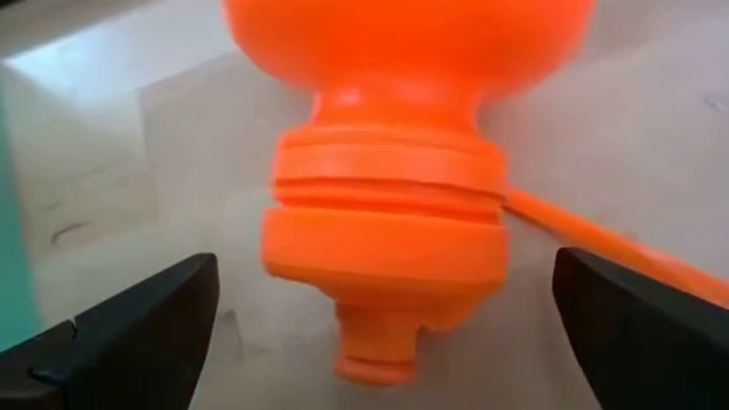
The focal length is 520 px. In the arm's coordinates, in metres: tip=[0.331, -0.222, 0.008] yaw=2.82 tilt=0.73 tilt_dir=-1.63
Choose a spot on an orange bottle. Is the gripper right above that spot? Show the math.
Orange bottle: at (404, 98)
Spot straight below the gripper: (399, 283)
Gap right in the picture ≈ 0.007 m
Gap up in the picture ≈ 0.028 m
Picture right, in the arm's axes = (cos(yaw), sin(yaw)) = (cos(2.82), sin(2.82)) = (-0.949, 0.316)
Picture up, in the arm's axes = (-sin(yaw), cos(yaw)) = (-0.316, -0.949)
Move = gap right · picture right + gap up · picture up = 0.007 · (-0.949, 0.316) + 0.028 · (-0.316, -0.949) = (-0.015, -0.024) m
Target = tip + move = (0.331, -0.222) + (-0.015, -0.024) = (0.316, -0.246) m
Length of the move = √((-0.015)² + (-0.024)²) = 0.028 m
Lined up (within 0.02 m)? 0.028 ≥ 0.02, so no
